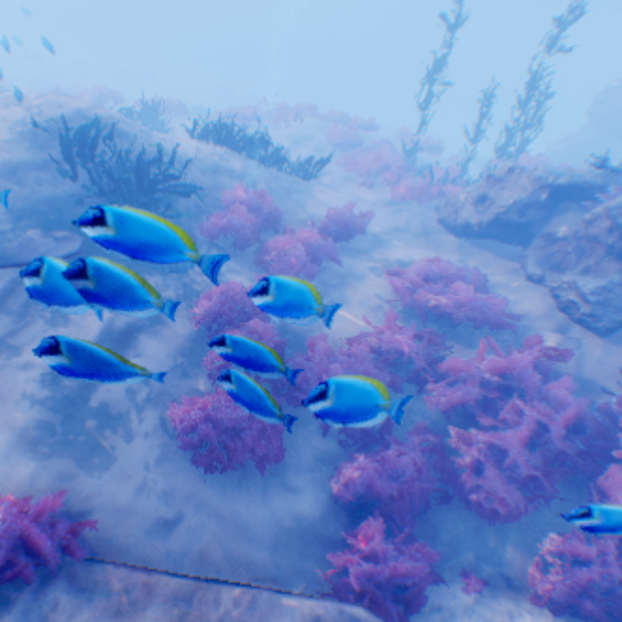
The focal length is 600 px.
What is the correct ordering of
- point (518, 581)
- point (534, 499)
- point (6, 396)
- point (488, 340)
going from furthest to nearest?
point (488, 340), point (534, 499), point (518, 581), point (6, 396)

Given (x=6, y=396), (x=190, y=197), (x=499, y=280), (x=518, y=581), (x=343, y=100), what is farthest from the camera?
(x=343, y=100)

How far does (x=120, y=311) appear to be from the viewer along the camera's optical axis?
3783 millimetres

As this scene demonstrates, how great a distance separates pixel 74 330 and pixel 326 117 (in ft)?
74.7

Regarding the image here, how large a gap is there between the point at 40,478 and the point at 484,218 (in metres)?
11.3

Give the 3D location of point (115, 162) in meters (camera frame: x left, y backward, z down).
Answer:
(3.71, -10.87, -2.78)

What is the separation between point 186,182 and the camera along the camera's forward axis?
12.7 metres

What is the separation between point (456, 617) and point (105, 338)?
5738 millimetres

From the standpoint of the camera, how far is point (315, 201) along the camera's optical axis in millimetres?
15088

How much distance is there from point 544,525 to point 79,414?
6.35 metres

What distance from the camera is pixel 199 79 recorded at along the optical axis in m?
62.9

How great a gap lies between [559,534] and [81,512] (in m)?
6.08

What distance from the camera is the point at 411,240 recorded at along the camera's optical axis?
1483 cm

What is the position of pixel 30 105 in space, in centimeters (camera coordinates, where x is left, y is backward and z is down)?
(582, -1174, -424)

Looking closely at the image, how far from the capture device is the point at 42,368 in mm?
7479

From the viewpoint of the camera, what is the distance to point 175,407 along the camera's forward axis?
7693mm

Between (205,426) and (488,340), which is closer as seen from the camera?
(205,426)

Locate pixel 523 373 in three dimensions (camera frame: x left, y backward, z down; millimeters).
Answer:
(-3071, -9702, 975)

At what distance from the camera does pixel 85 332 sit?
26.7 feet

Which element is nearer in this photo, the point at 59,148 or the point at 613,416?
the point at 613,416

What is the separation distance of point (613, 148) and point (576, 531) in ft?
109

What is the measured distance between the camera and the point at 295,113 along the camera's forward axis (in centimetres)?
2589

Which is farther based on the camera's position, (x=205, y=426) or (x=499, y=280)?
(x=499, y=280)
